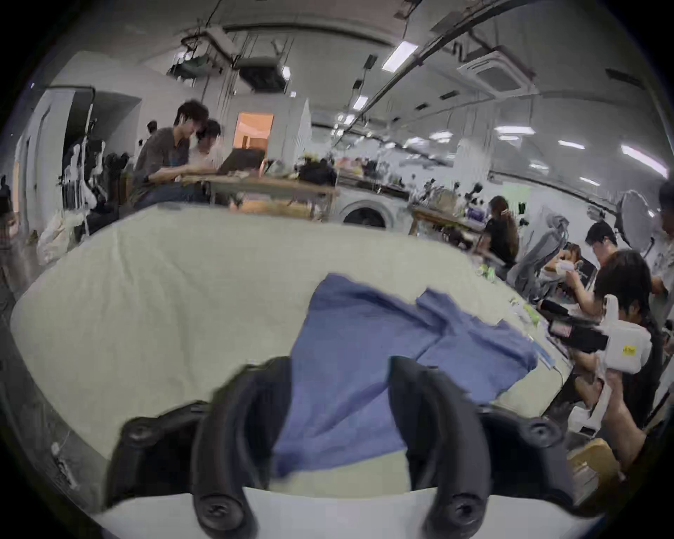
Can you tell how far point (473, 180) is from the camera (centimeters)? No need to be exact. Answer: ~515 cm
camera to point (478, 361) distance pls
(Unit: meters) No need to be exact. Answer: ~0.33 m
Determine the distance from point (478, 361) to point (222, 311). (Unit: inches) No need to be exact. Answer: ~21 in
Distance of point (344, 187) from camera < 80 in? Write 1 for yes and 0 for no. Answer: 1
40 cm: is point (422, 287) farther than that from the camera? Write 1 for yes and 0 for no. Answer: 1
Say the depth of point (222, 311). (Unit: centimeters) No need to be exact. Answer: ~32 cm
